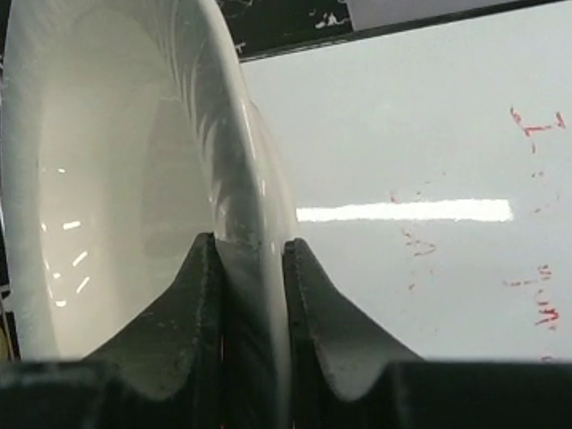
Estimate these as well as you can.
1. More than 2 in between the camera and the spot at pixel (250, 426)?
Yes.
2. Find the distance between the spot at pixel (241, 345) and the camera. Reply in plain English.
The z-distance from the camera to the spot at pixel (241, 345) is 4.3 in.
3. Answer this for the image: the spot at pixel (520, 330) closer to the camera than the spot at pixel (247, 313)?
No.
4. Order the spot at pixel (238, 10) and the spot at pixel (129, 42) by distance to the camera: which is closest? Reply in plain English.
Depth-wise, of the spot at pixel (238, 10) and the spot at pixel (129, 42), the nearer is the spot at pixel (129, 42).
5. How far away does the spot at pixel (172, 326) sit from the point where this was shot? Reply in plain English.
Seen from the camera, the spot at pixel (172, 326) lies at a depth of 3.6 in.
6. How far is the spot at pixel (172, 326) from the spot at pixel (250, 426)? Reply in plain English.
The estimated distance from the spot at pixel (250, 426) to the spot at pixel (172, 326) is 1.1 in.
